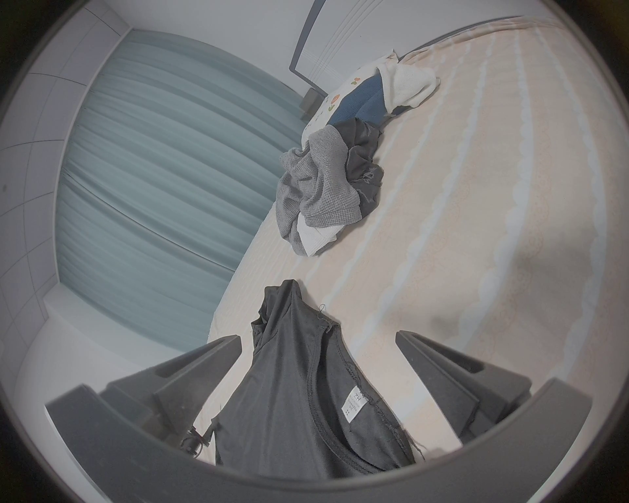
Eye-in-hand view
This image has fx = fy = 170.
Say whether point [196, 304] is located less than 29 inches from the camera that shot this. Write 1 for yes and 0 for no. 0
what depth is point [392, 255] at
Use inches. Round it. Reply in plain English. From the lens, point [392, 255] is about 7 inches away.
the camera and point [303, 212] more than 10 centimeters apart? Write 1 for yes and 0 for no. 1
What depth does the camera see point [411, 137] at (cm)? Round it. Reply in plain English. The distance between the lens and point [411, 137] is 23 centimeters.
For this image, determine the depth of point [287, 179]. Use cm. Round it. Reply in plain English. Point [287, 179] sits 35 centimeters from the camera.
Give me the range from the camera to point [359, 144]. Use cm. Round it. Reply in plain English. Point [359, 144] sits 28 centimeters from the camera.
